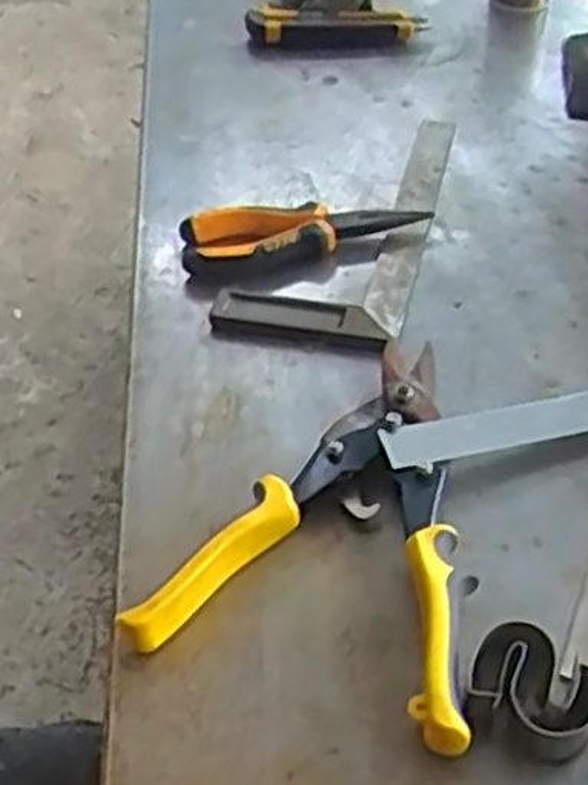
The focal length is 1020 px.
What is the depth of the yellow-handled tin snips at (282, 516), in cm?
50.4
